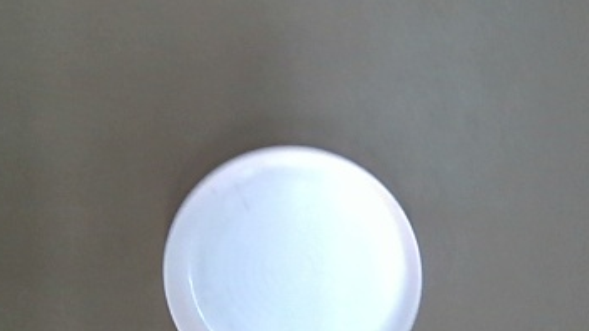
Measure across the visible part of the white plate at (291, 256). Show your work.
Real size ≈ 18.8 cm
Edges: (164, 274), (420, 274)
Apparent size = 420 - 164 = 256 px
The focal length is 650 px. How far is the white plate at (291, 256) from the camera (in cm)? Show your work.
Depth = focal length * real size / apparent size = 650 * 18.8 / 256 = 47.7 cm
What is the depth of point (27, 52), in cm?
48.1
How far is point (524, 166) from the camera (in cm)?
47.1
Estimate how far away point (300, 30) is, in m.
0.469
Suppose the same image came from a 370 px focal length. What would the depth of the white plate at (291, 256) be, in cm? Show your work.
Depth = focal length * real size / apparent size = 370 * 18.8 / 256 = 27.2 cm
